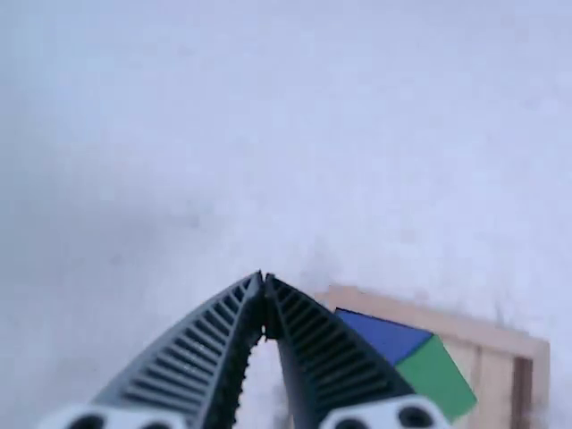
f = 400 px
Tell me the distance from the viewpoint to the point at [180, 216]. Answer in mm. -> It's 186 millimetres away.
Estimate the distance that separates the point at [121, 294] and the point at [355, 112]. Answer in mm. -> My estimate is 144 millimetres.
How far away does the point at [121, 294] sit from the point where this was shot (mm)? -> 174 millimetres or so.
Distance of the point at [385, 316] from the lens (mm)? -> 189 millimetres from the camera.
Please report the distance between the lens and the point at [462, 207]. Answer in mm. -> I'd estimate 209 millimetres.
